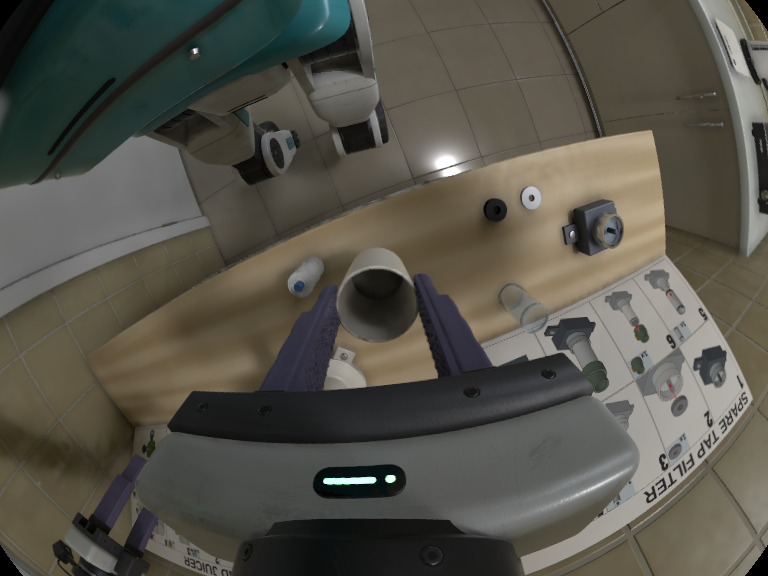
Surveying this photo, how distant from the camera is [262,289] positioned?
318mm

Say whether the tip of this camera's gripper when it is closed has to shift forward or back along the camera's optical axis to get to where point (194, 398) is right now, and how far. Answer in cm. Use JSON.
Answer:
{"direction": "back", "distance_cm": 13.4}

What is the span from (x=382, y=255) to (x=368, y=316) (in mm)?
53

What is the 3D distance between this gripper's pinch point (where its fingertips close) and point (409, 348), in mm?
163

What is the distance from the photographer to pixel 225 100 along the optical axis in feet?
0.836

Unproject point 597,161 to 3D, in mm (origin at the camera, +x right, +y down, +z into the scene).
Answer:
(280, -166, 264)

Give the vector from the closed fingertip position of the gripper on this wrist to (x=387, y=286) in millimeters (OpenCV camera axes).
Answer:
(9, -6, 52)

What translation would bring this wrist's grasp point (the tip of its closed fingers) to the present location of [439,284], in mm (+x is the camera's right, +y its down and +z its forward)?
(70, -9, 112)

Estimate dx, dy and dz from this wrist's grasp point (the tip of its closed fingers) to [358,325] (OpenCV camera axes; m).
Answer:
(-0.014, 0.024, 0.003)

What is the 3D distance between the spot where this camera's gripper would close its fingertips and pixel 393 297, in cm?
5.2

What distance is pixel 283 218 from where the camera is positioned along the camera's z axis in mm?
1080

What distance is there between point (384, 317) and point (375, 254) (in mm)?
53

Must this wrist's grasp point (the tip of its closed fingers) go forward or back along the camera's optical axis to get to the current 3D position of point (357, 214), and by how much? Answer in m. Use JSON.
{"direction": "forward", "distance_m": 0.082}

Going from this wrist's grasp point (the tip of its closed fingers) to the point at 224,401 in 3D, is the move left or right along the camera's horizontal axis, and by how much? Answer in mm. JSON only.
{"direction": "left", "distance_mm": 46}

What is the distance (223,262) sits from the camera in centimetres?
112.9

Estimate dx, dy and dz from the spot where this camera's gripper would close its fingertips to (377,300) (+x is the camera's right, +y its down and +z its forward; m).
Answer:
(-0.001, 0.007, 0.055)

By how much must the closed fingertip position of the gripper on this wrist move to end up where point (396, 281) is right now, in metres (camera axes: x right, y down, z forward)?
(0.017, -0.011, 0.051)

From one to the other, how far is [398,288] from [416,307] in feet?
0.235

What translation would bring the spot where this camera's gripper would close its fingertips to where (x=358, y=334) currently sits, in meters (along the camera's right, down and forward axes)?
(-0.013, 0.029, -0.008)

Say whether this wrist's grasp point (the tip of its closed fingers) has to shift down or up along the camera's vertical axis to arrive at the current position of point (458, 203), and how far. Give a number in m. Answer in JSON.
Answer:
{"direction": "up", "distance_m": 0.097}
